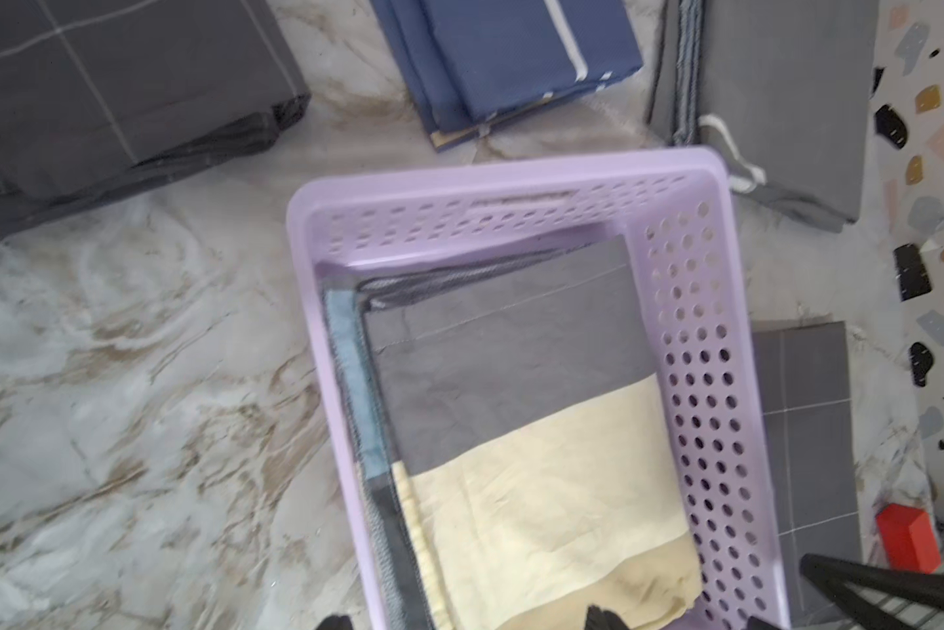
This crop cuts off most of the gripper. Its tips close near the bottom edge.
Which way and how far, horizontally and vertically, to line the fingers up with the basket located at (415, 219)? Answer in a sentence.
The lateral and vertical move bringing the gripper in line with the basket is 3.1 centimetres to the left and 5.3 centimetres up.
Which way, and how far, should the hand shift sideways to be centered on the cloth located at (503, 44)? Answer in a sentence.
The side-to-side move that centers the gripper on the cloth located at (503, 44) is 2.0 centimetres to the right.
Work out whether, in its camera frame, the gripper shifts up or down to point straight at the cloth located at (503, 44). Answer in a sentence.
For the jaws to point directly at the cloth located at (503, 44), the camera frame direction is up.
